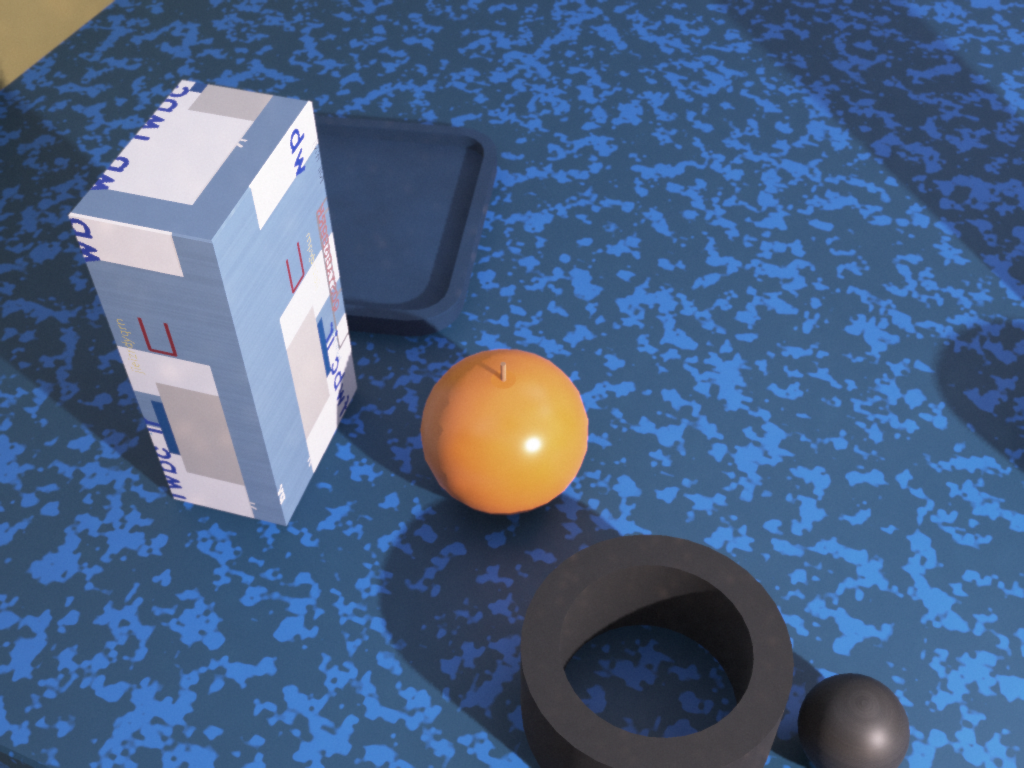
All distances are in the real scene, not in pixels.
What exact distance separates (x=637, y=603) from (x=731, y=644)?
44mm

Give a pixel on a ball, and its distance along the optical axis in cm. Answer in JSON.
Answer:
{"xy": [853, 724], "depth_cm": 44.6}

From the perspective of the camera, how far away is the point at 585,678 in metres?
0.51

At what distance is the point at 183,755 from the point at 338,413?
0.18 metres

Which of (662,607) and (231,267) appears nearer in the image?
(231,267)

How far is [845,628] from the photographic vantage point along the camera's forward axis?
52.0 cm

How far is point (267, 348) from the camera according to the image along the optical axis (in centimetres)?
49.5

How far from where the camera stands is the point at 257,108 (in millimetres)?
483

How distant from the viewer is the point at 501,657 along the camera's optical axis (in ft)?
1.68

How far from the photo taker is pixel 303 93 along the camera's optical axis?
2.630ft

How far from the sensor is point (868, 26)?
0.85m

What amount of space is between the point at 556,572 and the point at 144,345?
19.5 centimetres

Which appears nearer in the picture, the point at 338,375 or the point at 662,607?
the point at 662,607

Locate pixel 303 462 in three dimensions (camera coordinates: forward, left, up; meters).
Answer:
(0.564, 0.100, -0.038)

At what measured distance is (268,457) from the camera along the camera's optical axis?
520mm

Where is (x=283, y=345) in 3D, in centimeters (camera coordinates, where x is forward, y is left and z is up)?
(51.1, 9.9, 1.7)

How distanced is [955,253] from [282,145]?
0.41 meters

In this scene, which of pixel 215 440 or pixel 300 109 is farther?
pixel 215 440
